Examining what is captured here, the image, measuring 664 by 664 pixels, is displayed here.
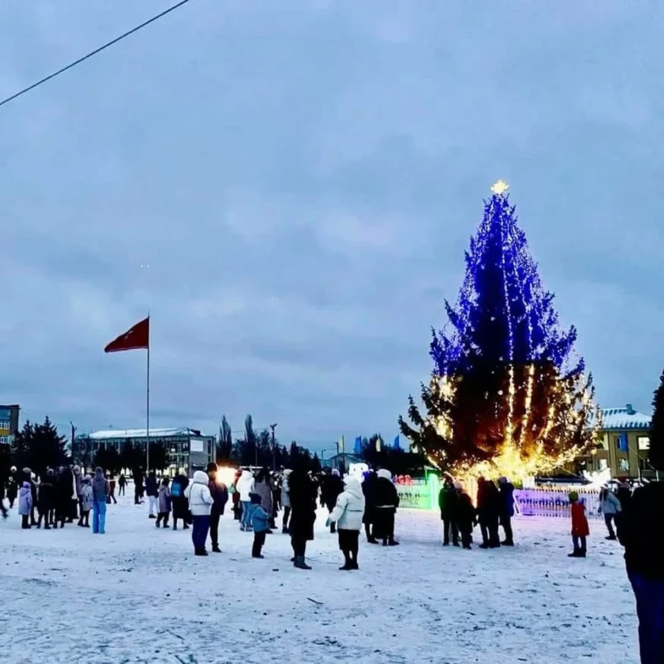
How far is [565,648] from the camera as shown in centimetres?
712

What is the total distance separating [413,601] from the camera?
31.4 ft

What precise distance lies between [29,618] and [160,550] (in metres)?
7.18

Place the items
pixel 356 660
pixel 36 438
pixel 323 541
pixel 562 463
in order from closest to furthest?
pixel 356 660
pixel 323 541
pixel 562 463
pixel 36 438

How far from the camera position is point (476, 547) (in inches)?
653

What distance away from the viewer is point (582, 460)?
38781mm

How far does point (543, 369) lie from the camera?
103 feet

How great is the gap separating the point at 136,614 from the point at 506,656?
406cm

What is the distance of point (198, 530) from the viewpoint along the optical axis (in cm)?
1407

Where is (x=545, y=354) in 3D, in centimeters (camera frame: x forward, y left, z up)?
(3169, -875, -92)

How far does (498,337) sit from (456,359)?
208cm

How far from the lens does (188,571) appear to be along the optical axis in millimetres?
12070

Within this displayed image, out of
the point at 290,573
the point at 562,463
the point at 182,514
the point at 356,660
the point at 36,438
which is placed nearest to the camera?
the point at 356,660

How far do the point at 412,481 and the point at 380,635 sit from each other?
27854mm

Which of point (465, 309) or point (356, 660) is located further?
point (465, 309)

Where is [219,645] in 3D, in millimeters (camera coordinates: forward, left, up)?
(7070, 1028, -2869)

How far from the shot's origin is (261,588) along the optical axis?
10.4m

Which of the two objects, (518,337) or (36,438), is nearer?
(518,337)

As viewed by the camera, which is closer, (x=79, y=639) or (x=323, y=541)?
(x=79, y=639)

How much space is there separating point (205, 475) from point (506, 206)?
22251 millimetres

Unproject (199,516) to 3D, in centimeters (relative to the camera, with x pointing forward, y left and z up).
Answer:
(1380, 237, -329)

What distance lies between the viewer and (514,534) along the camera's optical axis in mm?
20016

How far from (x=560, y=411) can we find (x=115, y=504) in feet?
64.8
